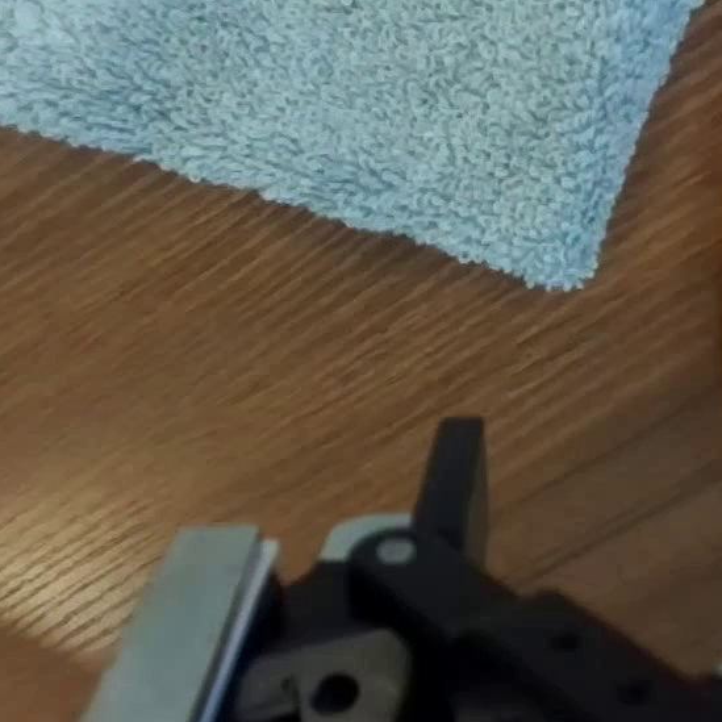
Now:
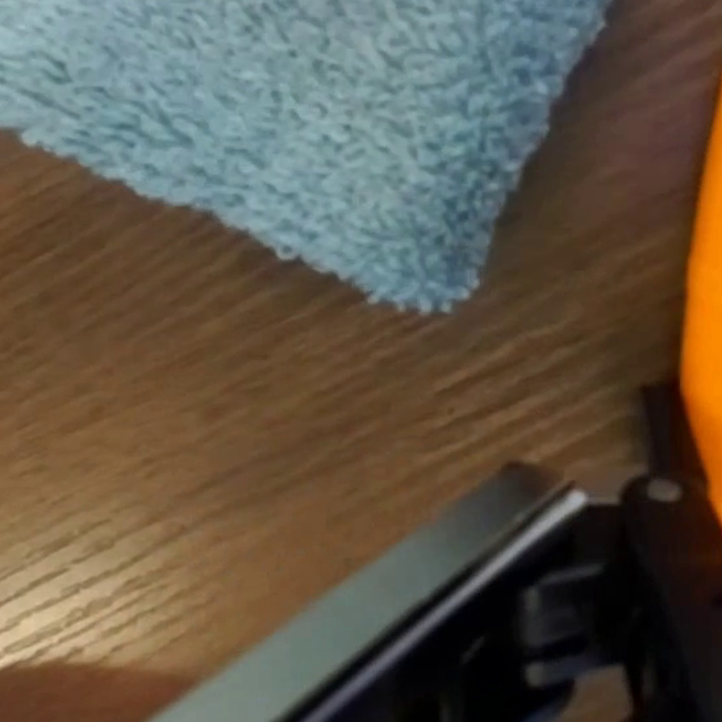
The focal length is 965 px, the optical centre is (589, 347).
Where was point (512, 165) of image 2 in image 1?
[619, 180]
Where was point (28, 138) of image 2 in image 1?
[267, 195]
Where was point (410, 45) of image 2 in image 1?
[552, 105]
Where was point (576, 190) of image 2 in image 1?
[631, 184]
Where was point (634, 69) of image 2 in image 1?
[669, 94]
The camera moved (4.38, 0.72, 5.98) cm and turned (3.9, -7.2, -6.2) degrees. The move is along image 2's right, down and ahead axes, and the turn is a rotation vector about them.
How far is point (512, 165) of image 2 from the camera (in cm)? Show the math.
Match in image 1: (619, 180)
Lens distortion: small
Corrected for the turn = (619, 180) rotated by (-3.9, 7.2, 6.2) degrees = (755, 256)
Disparity in x = 755 − 512 = 243 px
Pixels from centre = 755 − 589 = 166 px
Depth = (focal length × move right − pixels from centre × move ahead) ÷ disparity = (965 × 4.38 − 166 × 5.98) ÷ 243 = (4226.7 − 992.68) ÷ 243 = 3234.02 ÷ 243 = 13.3 cm
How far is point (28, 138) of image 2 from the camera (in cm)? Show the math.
Match in image 1: (267, 195)
Lens distortion: small
Corrected for the turn = (267, 195) rotated by (-3.9, 7.2, 6.2) degrees = (413, 239)
Disparity in x = 413 − 28 = 385 px
Pixels from centre = 413 − 589 = -176 px
Depth = (focal length × move right − pixels from centre × move ahead) ÷ disparity = (965 × 4.38 − (-176) × 5.98) ÷ 385 = (4226.7 − (-1052.48)) ÷ 385 = 5279.18 ÷ 385 = 13.7 cm
